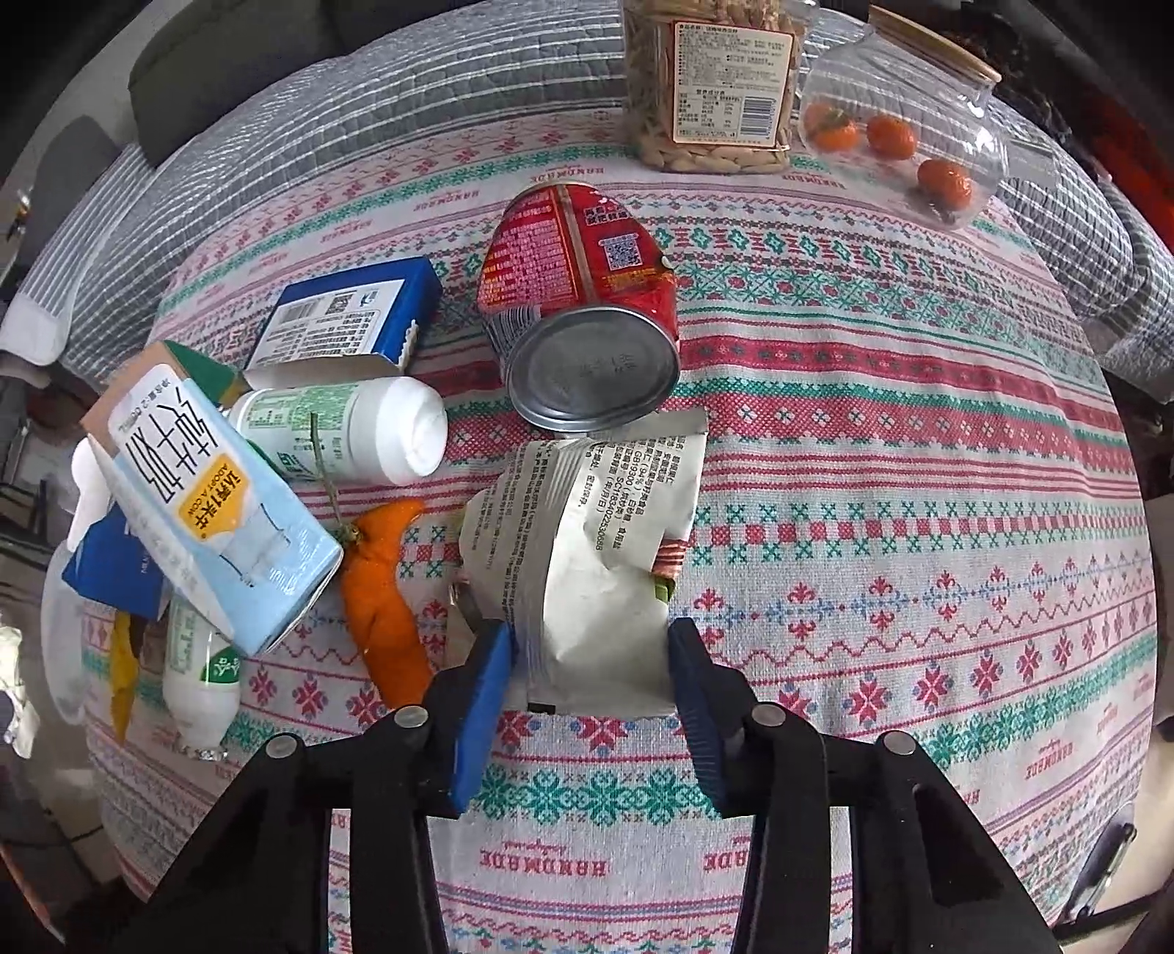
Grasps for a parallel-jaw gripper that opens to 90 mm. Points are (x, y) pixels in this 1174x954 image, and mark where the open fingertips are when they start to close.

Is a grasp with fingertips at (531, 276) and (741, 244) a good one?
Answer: No

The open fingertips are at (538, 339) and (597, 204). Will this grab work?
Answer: No

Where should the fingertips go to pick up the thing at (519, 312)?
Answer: [[463, 335], [699, 301]]

